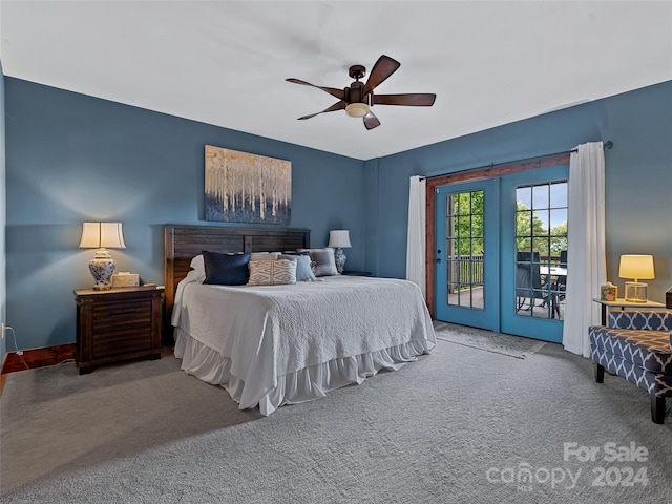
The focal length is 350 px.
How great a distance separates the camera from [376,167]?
6.00 m

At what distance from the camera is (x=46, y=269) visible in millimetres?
3314

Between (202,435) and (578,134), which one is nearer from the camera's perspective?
(202,435)

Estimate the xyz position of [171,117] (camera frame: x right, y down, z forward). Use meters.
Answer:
(-1.88, -1.54, 4.04)

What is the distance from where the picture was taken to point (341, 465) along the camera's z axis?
1798 mm

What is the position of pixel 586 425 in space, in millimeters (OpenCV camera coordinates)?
(1550, 1076, 2186)

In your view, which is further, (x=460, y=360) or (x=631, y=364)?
(x=460, y=360)

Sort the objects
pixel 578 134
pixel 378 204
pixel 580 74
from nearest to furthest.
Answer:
pixel 580 74 → pixel 578 134 → pixel 378 204

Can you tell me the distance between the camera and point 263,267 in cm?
360

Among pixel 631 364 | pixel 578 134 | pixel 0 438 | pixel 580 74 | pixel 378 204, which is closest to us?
pixel 0 438

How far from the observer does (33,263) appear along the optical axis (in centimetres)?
325

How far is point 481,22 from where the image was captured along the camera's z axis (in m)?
2.37

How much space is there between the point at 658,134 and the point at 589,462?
3102 millimetres

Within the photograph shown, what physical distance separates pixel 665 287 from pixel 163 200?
511cm

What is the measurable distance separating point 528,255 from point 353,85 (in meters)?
3.03

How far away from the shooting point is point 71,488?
5.29ft

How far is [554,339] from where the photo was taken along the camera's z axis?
4090 millimetres

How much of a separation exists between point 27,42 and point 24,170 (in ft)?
3.75

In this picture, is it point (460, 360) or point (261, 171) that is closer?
point (460, 360)

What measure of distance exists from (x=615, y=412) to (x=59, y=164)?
500 centimetres

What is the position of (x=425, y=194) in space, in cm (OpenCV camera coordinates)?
(133, -85, 523)

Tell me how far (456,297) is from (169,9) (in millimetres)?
4561

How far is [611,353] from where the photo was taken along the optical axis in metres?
2.63
